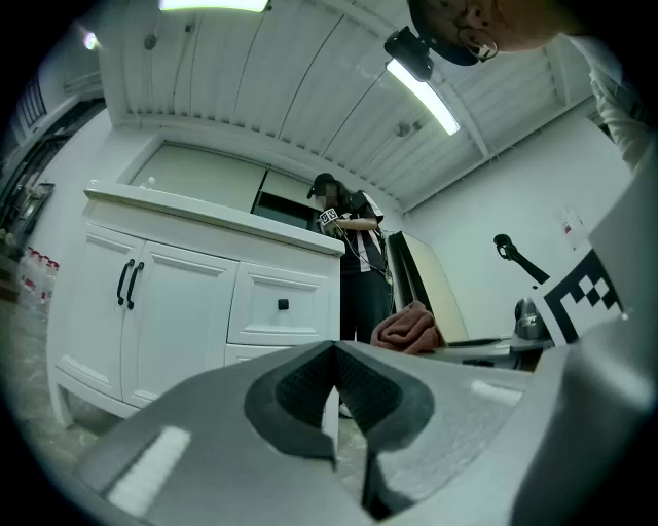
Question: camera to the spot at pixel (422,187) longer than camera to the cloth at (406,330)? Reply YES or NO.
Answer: YES

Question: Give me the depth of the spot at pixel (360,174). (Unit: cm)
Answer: 249.0 centimeters

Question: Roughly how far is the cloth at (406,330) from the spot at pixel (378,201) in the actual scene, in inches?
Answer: 117.0 inches

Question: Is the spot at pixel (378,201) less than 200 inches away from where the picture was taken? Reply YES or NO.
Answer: YES

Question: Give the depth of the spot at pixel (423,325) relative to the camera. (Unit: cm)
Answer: 12.7 centimeters

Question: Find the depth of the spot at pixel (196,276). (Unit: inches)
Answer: 13.4 inches

